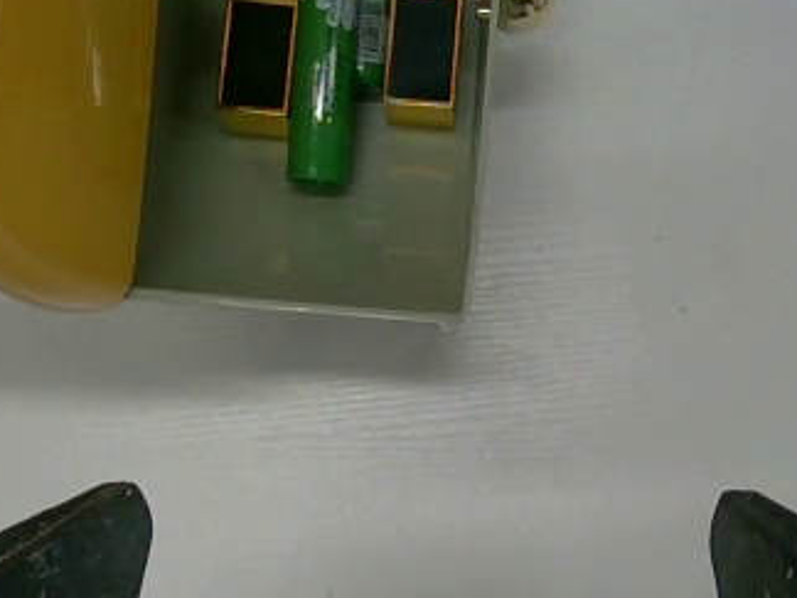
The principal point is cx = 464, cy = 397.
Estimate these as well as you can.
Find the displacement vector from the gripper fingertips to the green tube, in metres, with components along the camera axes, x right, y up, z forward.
(-0.032, 0.129, 0.140)

